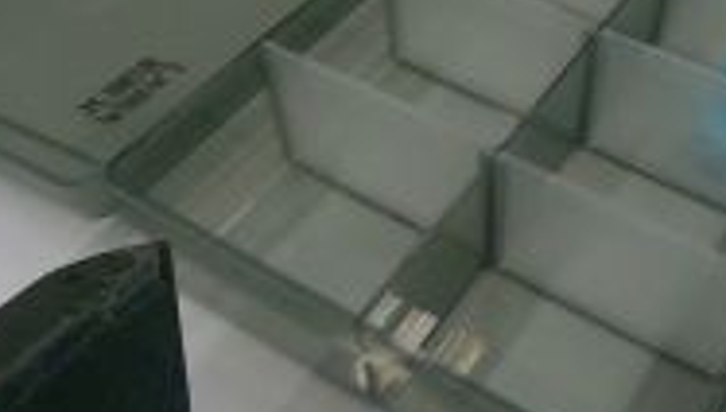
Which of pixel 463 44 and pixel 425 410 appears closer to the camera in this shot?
pixel 425 410

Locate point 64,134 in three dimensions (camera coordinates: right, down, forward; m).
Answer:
(-0.080, -0.019, 0.249)

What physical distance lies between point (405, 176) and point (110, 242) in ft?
0.254

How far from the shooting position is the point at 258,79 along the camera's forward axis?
211 millimetres

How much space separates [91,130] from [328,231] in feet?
0.245

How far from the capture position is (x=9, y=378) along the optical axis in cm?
6.7

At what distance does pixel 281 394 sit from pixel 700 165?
11.8 cm

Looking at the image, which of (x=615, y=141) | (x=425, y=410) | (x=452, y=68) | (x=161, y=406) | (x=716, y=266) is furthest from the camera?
(x=452, y=68)

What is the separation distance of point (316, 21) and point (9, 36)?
10.8 centimetres

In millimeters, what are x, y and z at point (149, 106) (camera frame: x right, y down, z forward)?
(-57, -27, 247)

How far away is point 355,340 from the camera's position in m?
0.158

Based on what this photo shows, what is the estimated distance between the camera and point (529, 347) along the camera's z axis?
194 millimetres

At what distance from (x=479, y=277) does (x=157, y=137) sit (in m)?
0.080

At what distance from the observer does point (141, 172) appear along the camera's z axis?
19.3 cm

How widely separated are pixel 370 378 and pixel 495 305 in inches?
1.70

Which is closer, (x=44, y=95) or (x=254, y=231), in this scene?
(x=254, y=231)

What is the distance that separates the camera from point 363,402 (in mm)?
191

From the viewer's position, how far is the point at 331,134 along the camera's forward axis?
8.36 inches

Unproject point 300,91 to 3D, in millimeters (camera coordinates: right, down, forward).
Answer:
(-14, -27, 208)

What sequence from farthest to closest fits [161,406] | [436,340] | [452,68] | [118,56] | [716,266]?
[118,56] > [452,68] > [436,340] > [716,266] > [161,406]

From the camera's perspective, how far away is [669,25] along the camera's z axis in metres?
0.242

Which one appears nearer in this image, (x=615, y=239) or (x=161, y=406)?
(x=161, y=406)

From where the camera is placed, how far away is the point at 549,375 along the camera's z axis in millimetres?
189
